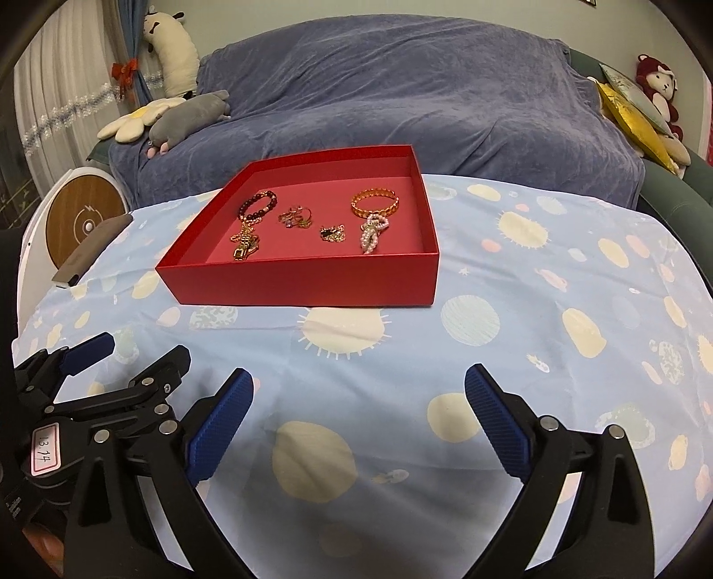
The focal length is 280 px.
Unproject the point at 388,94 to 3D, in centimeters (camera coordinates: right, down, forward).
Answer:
(12.2, -75.8, 86.6)

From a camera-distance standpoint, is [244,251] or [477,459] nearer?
[477,459]

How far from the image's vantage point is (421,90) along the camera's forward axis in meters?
0.852

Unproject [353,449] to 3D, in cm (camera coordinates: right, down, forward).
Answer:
(-0.2, 9.1, 13.7)

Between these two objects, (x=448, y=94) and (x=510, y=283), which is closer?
(x=510, y=283)

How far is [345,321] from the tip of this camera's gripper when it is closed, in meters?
0.077

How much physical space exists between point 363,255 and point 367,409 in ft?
0.313

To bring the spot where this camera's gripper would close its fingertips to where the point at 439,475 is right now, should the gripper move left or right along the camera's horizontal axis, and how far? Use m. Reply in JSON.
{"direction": "right", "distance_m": 0.044}

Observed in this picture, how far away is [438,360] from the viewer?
17.4 cm

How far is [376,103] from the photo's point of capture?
80.6 centimetres

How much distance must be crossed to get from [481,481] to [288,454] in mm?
112

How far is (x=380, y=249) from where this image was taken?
0.255 meters

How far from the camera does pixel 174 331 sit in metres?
0.210

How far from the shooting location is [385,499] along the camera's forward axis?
0.374 ft

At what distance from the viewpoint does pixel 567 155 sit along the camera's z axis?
23.46 inches

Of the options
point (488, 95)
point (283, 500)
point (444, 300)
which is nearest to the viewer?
point (283, 500)

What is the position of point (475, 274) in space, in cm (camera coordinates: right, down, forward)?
(10.3, -1.3, 22.2)

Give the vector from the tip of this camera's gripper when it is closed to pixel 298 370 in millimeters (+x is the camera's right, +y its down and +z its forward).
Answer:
(-40, 18, 48)

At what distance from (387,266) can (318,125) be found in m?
0.740

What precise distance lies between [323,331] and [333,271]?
1.75 inches

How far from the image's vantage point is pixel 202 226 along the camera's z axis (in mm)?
269

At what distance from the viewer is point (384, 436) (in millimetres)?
142

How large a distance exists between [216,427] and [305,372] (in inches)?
4.06

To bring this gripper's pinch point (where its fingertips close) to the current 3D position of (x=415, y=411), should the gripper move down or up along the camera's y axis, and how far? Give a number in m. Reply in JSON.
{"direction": "down", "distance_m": 0.037}

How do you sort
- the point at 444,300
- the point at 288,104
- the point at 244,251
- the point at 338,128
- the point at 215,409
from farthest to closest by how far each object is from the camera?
the point at 288,104 → the point at 338,128 → the point at 244,251 → the point at 444,300 → the point at 215,409

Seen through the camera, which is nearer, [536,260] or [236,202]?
[536,260]

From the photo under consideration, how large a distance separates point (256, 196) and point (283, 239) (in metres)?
0.129
